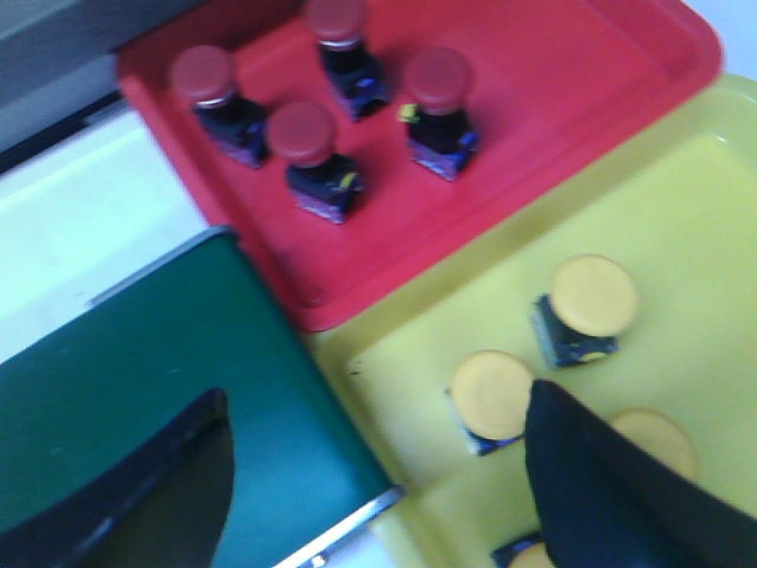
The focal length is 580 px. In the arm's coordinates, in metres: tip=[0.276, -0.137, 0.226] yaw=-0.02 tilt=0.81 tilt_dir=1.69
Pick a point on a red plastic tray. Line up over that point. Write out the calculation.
Red plastic tray: at (576, 73)
Spot straight below the gripper: (447, 501)
Error right in the image ≈ 0.104 m
Error up in the image ≈ 0.268 m
Image right, in the arm's axes = (cos(yaw), sin(yaw)) = (cos(-0.02), sin(-0.02)) = (1.000, -0.020)
Image up, in the arm's axes = (-sin(yaw), cos(yaw)) = (0.020, 1.000)
Move = error right * image right + error up * image up = 0.104 * (1.000, -0.020) + 0.268 * (0.020, 1.000) = (0.109, 0.266) m
New position = tip + move = (0.276, -0.137) + (0.109, 0.266) = (0.385, 0.129) m
Length of the move = sqrt(0.109^2 + 0.266^2) = 0.287 m
Lined up to begin with (within 0.02 m)? 0.287 >= 0.02, so no
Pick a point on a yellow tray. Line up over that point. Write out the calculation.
Yellow tray: at (666, 206)
Spot straight below the gripper: (447, 501)
Error right in the image ≈ 0.142 m
Error up in the image ≈ 0.164 m
Image right, in the arm's axes = (cos(yaw), sin(yaw)) = (cos(-0.02), sin(-0.02)) = (1.000, -0.020)
Image up, in the arm's axes = (-sin(yaw), cos(yaw)) = (0.020, 1.000)
Move = error right * image right + error up * image up = 0.142 * (1.000, -0.020) + 0.164 * (0.020, 1.000) = (0.145, 0.161) m
New position = tip + move = (0.276, -0.137) + (0.145, 0.161) = (0.421, 0.024) m
Length of the move = sqrt(0.145^2 + 0.161^2) = 0.217 m
Lined up to begin with (within 0.02 m)? 0.217 >= 0.02, so no
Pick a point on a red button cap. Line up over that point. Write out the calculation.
Red button cap: at (440, 73)
Spot straight below the gripper: (447, 501)
Error right in the image ≈ 0.014 m
Error up in the image ≈ 0.207 m
Image right, in the arm's axes = (cos(yaw), sin(yaw)) = (cos(-0.02), sin(-0.02)) = (1.000, -0.020)
Image up, in the arm's axes = (-sin(yaw), cos(yaw)) = (0.020, 1.000)
Move = error right * image right + error up * image up = 0.014 * (1.000, -0.020) + 0.207 * (0.020, 1.000) = (0.018, 0.207) m
New position = tip + move = (0.276, -0.137) + (0.018, 0.207) = (0.294, 0.070) m
Length of the move = sqrt(0.018^2 + 0.207^2) = 0.208 m
Lined up to begin with (within 0.02 m)? 0.208 >= 0.02, so no
